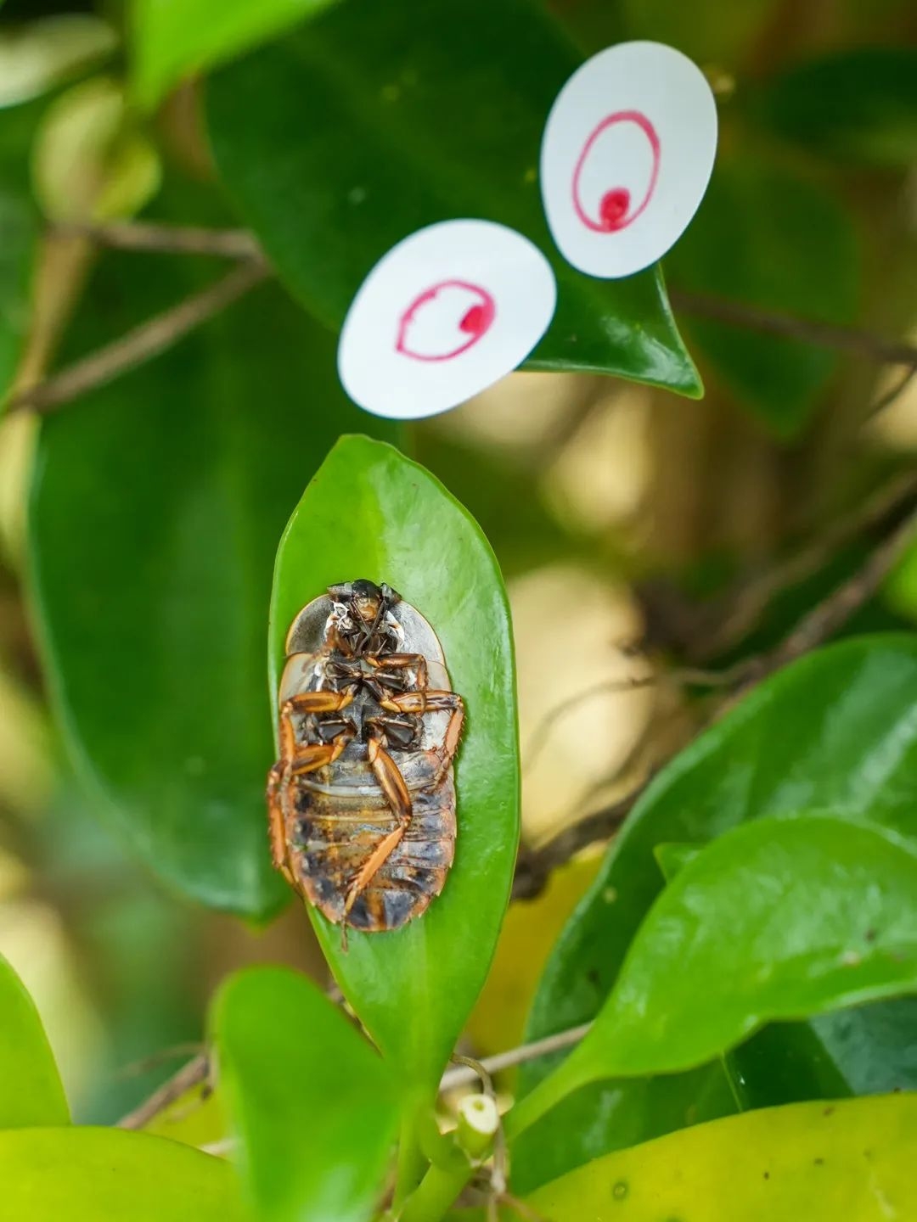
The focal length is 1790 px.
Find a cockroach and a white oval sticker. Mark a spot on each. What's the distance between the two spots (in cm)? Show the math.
Cockroach: pixel (363, 758), depth ≈ 15.8 cm
White oval sticker: pixel (627, 158), depth ≈ 14.7 cm
Gap across the image ≈ 5.5 cm
Depth gap = 15.8 − 14.7 = 1.1 cm
Distance = √(gap across the image² + depth gap²) = √(5.5² + 1.1²) = 5.6 cm
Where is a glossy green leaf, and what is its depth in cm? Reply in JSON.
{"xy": [177, 568], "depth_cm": 20.4}
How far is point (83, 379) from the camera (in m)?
0.206
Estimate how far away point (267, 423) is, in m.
0.211
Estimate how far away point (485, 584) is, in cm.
14.4
